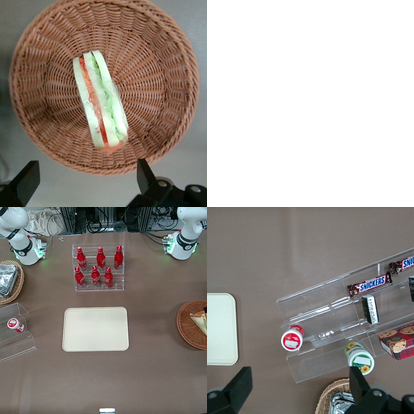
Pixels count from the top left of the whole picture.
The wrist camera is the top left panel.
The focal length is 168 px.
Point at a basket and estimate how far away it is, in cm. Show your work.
Position in the image: (162, 64)
Endpoints: (9, 87), (198, 87)
Size in pixels = 198 - 9 = 189 px
Real size ≈ 29.2 cm
Depth = focal length · real size / size in pixels = 168 · 29.2 / 189 = 26.0 cm
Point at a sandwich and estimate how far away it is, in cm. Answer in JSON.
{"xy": [101, 105], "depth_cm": 22.0}
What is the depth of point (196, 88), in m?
0.25
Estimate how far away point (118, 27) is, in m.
0.27
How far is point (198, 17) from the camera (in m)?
0.27
